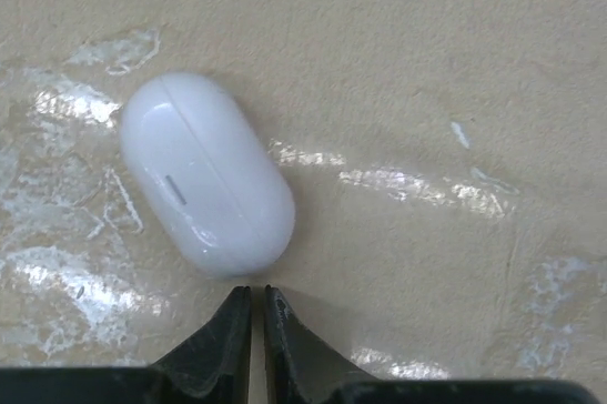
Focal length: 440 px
(1) Looking at the picture, what's the actual width of the white oval charging case, in centimetres?
Solution: 4 centimeters
(2) Distance of the white oval charging case from the lens, in centimetres?
Solution: 13 centimeters
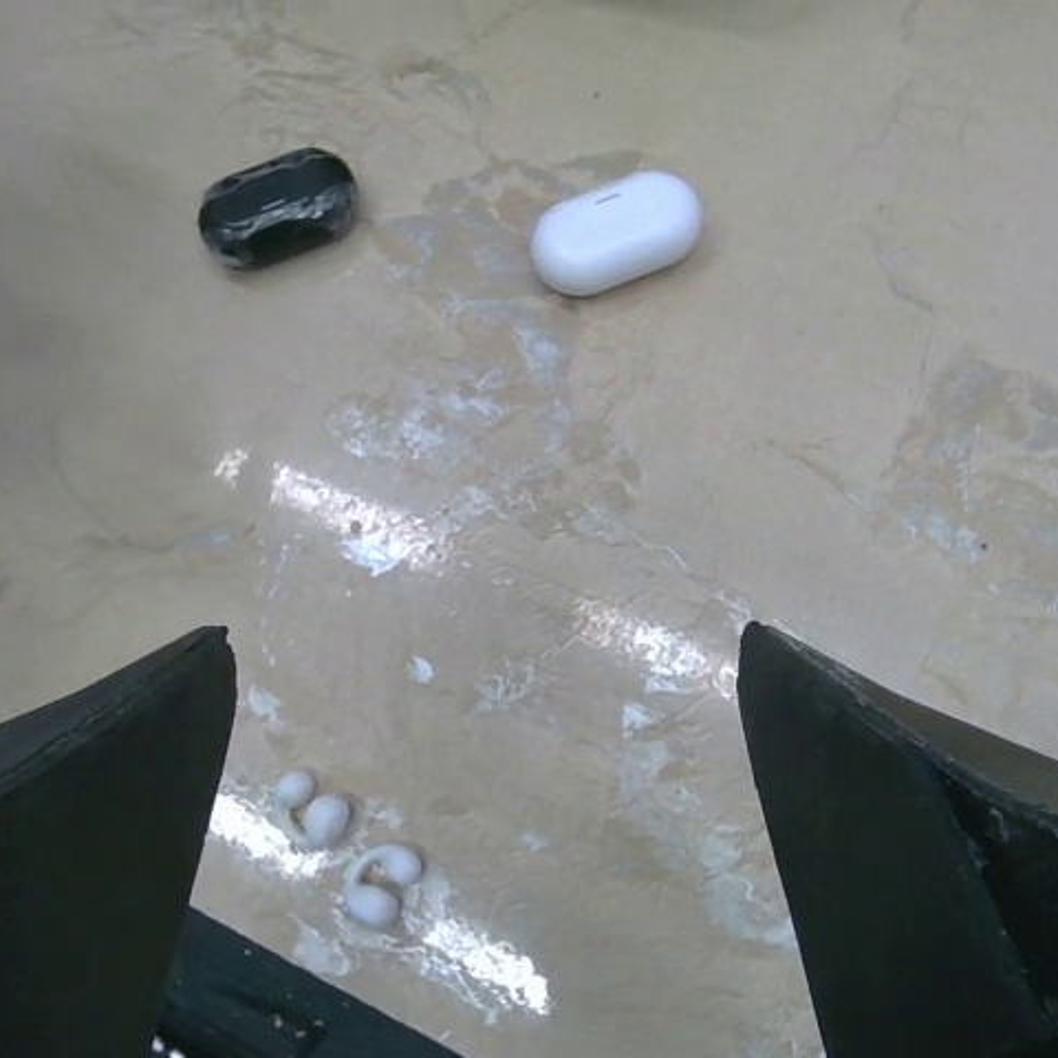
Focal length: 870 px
(3) Looking at the picture, what's the actual width of the white charging case, in centimetres?
Solution: 4 centimeters
(4) Distance of the white charging case from the lens, in centimetres?
Solution: 32 centimeters
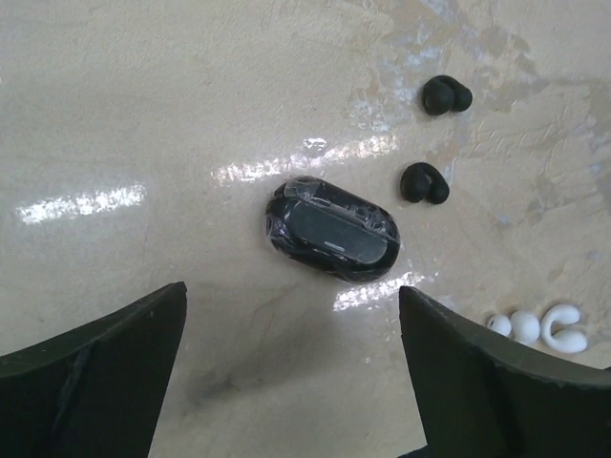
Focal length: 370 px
(5) Looking at the picture, what's the actual width of the black charging case, in centimetres?
Solution: 4 centimeters
(6) Distance of the black charging case from the lens, in centimetres?
Solution: 17 centimeters
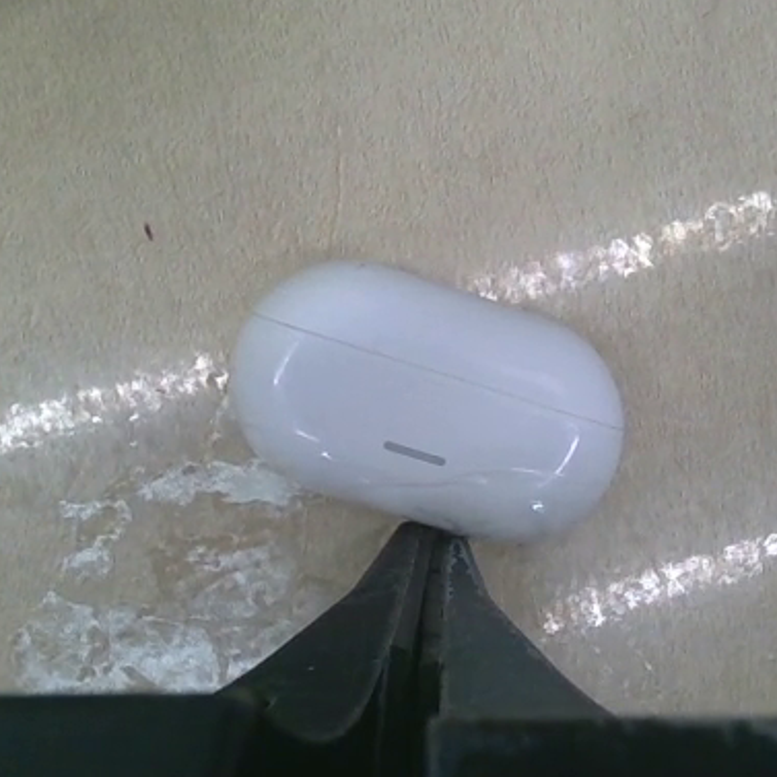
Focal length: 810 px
(7) Distance of the white charging case from the lens, in centimetres?
Solution: 13 centimeters
